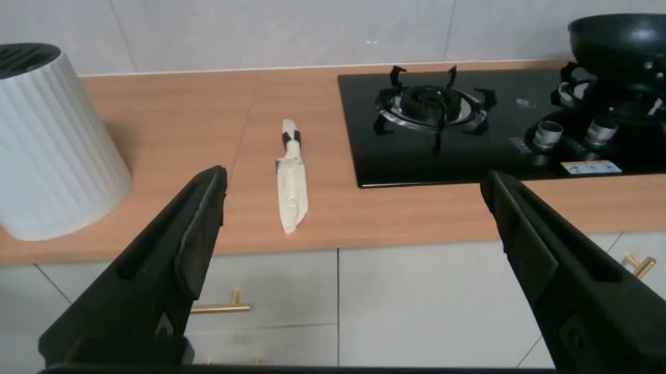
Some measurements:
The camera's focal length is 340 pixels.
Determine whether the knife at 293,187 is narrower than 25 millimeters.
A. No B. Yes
A

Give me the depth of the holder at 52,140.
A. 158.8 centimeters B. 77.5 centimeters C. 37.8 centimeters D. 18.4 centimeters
C

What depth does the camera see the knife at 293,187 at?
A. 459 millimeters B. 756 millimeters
A

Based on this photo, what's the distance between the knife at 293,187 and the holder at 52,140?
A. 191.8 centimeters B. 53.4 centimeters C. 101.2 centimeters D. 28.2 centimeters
D

